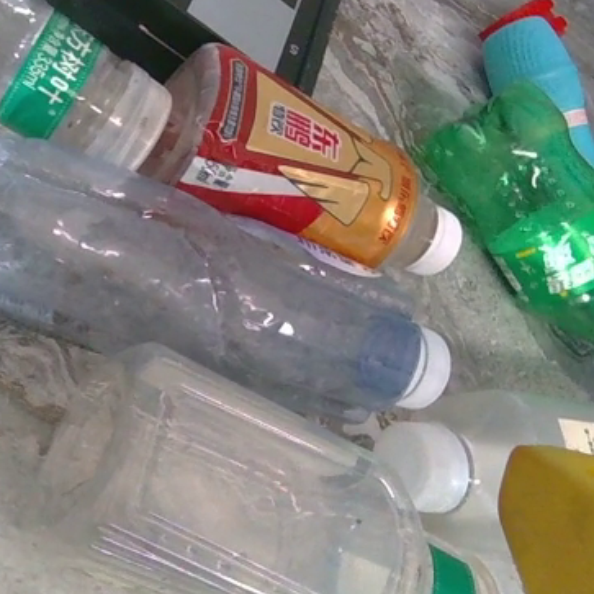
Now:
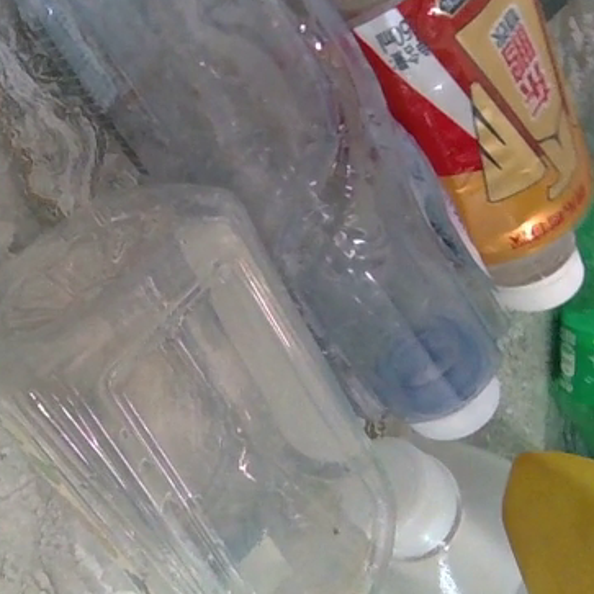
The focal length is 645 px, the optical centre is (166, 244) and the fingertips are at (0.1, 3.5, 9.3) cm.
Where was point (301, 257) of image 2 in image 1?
[233, 349]
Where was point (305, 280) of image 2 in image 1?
[246, 361]
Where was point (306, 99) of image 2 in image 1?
[167, 254]
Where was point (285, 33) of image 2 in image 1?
[127, 225]
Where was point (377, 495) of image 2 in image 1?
[382, 480]
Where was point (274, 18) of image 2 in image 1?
[115, 221]
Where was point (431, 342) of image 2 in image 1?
[358, 349]
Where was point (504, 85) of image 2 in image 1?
[300, 154]
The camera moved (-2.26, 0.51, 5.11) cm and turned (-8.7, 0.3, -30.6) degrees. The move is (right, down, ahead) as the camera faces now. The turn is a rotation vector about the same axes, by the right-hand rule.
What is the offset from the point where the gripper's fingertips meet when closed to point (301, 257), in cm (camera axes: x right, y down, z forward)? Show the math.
Same point in image 1: (233, 349)
Lens distortion: small
Corrected for the turn = (233, 349) rotated by (8.7, -0.3, 30.6) degrees = (192, 273)
Disparity in x = 192 - 301 = -109 px
Pixels from centre = 192 - 166 = 26 px
Depth = (focal length * move right - pixels from centre * move ahead) / disparity = (645 * (-2.26) - 26 * 5.11) / (-109) = (-1457.7 - 132.86) / (-109) = -1590.56 / (-109) = 14.6 cm
Right of the camera = (x - centre x) * depth / focal length = (301 - 166) * 14.6 / 645 = 3.1 cm
Down from the camera = (y - centre y) * depth / focal length = (257 - 244) * 14.6 / 645 = 0.3 cm
Offset = (right, down, depth) - fingertips = (3.1, 0.3, 14.6) - (0.1, 3.5, 9.3) = (3.0, -3.2, 5.3) cm
Would the fingertips close on that exact spot? no
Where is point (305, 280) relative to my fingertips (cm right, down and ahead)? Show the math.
Same point in image 1: (246, 361)
Lens distortion: small
Corrected for the turn = (246, 361) rotated by (8.7, -0.3, 30.6) degrees = (197, 289)
Disparity in x = 197 - 305 = -108 px
Pixels from centre = 197 - 166 = 31 px
Depth = (focal length * move right - pixels from centre * move ahead) / disparity = (645 * (-2.26) - 31 * 5.11) / (-108) = (-1457.7 - 158.41) / (-108) = -1616.11 / (-108) = 15.0 cm
Right of the camera = (x - centre x) * depth / focal length = (305 - 166) * 15.0 / 645 = 3.2 cm
Down from the camera = (y - centre y) * depth / focal length = (280 - 244) * 15.0 / 645 = 0.8 cm
Offset = (right, down, depth) - fingertips = (3.2, 0.8, 15.0) - (0.1, 3.5, 9.3) = (3.1, -2.7, 5.7) cm
Would the fingertips close on that exact spot? no
